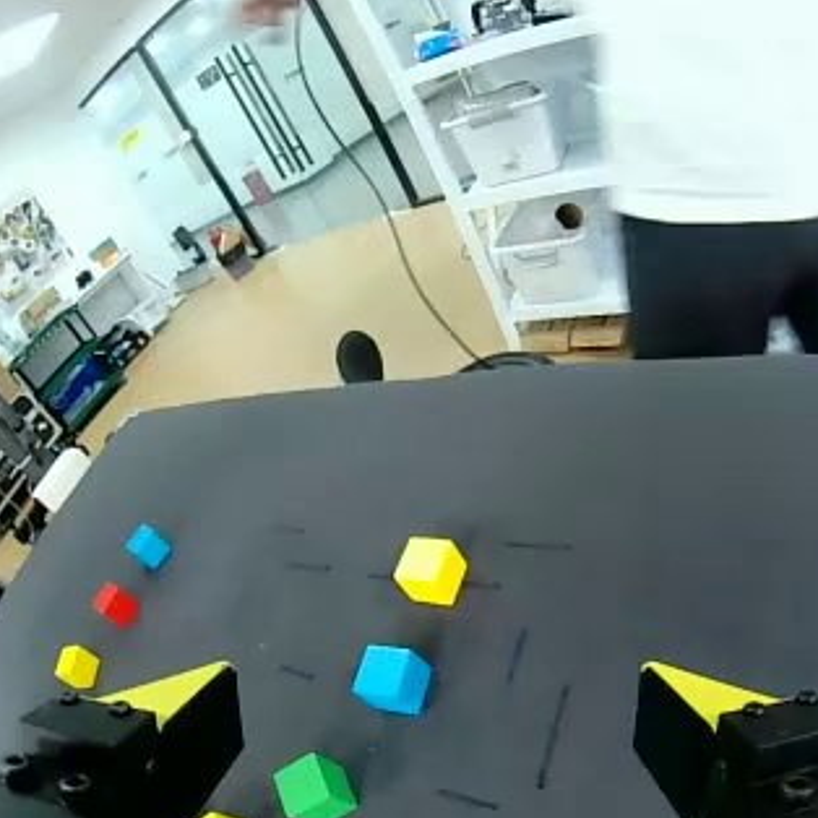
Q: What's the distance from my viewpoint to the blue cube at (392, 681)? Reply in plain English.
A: The blue cube at (392, 681) lies at roughly 28.1 cm from the camera.
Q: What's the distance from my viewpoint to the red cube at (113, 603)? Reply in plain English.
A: The red cube at (113, 603) lies at roughly 43.7 cm from the camera.
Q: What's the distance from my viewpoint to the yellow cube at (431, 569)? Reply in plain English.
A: The yellow cube at (431, 569) lies at roughly 32.7 cm from the camera.
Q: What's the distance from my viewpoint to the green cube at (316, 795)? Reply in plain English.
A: The green cube at (316, 795) lies at roughly 24.8 cm from the camera.
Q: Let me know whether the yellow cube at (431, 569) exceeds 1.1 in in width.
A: yes
